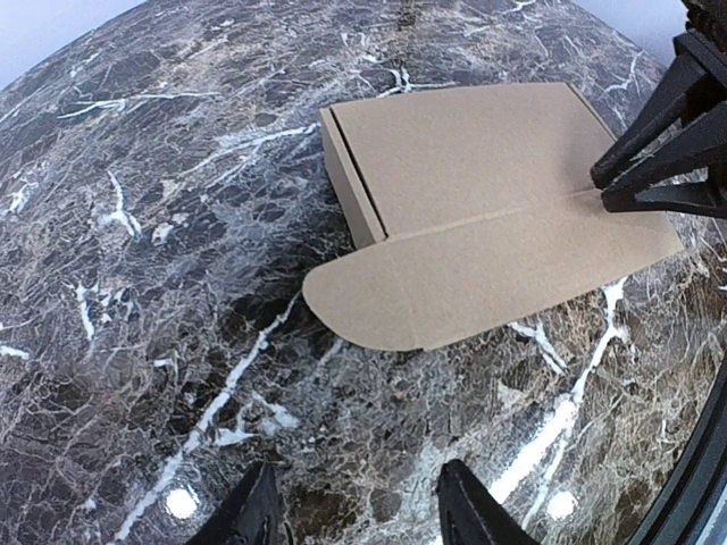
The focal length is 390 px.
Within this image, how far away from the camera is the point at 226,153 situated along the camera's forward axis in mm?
250

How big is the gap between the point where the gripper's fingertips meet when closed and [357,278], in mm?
82

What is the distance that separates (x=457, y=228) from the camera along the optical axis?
0.164m

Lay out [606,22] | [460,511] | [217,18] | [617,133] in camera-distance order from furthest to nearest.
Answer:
1. [606,22]
2. [217,18]
3. [617,133]
4. [460,511]

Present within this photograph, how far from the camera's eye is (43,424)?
16.8 cm

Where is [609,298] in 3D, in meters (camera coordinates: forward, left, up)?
(0.214, -0.165, -0.015)

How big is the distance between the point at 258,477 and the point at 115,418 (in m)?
0.145

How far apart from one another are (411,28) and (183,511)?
424 millimetres

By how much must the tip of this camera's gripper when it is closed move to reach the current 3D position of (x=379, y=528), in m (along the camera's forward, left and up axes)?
(0.067, -0.010, -0.068)

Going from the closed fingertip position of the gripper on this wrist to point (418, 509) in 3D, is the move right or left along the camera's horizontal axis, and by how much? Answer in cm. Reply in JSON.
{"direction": "right", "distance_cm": 2.9}

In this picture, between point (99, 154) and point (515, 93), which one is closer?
point (515, 93)

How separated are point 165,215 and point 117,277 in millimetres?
50

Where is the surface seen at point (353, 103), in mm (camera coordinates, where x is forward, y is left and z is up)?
(200, 0, 94)

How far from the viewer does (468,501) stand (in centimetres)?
6.8

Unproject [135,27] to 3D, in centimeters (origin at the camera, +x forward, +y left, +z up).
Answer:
(33.7, 25.1, 28.4)

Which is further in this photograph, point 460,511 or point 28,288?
point 28,288

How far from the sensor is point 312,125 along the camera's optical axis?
0.863 feet

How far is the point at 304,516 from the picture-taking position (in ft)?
0.528

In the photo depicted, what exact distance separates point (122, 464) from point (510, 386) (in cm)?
21.2

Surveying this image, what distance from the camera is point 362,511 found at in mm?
163

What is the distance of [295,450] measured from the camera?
17.5 cm

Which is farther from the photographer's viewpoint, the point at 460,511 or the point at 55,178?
the point at 55,178

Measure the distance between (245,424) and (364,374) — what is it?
6.5 cm

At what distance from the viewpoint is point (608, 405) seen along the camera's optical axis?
0.606 feet

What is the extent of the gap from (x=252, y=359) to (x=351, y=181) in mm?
102

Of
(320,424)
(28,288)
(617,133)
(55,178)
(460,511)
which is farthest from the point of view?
(617,133)

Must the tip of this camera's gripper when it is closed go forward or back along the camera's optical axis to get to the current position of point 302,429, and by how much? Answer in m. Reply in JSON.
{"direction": "forward", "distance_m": 0.087}
